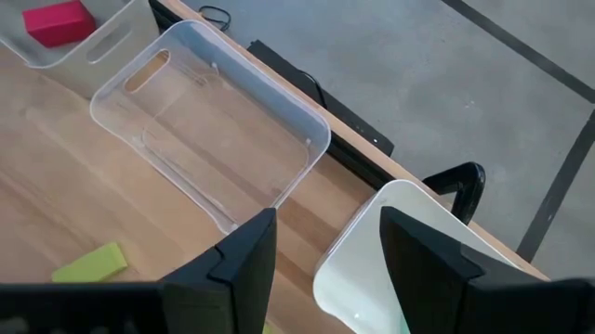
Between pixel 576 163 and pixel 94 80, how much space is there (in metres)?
1.785

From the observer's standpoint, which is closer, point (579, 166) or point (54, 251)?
point (54, 251)

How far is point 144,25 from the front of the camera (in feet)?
1.096

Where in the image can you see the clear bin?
(215, 139)

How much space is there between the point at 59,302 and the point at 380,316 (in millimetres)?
351

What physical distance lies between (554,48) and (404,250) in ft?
6.520

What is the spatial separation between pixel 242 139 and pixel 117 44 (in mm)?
166

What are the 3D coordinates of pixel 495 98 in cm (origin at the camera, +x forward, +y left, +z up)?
(139.7, -90.0, 32.1)

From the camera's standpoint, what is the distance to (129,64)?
33.1cm

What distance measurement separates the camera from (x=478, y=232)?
0.330 metres

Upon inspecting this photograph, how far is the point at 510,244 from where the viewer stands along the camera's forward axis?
1.215 m

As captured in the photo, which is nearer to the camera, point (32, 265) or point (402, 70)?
point (32, 265)

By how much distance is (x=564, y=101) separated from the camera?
1431 mm

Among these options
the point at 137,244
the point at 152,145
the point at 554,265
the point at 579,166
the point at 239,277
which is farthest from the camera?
the point at 579,166

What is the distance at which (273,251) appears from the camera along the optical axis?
0.097 m

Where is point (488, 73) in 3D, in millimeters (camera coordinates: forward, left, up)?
(1430, -886, 449)

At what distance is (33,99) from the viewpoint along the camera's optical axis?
35.0cm

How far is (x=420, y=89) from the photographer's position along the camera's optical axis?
4.491 feet
